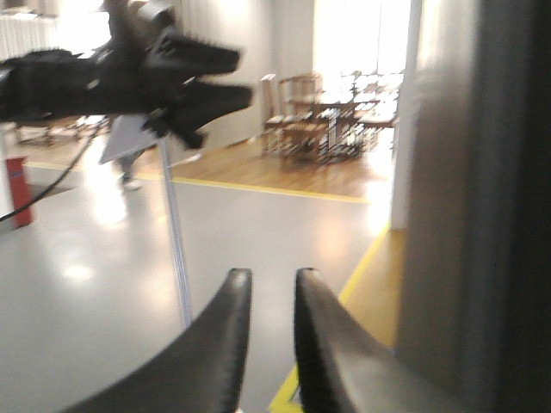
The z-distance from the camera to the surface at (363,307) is 2.18 meters.
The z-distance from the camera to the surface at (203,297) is 2.36 meters.
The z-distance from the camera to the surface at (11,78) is 0.39 meters.
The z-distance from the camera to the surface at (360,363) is 0.07 meters.
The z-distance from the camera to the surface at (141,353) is 1.92 meters.
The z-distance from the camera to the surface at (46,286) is 2.59 meters.
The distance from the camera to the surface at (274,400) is 1.61 meters.
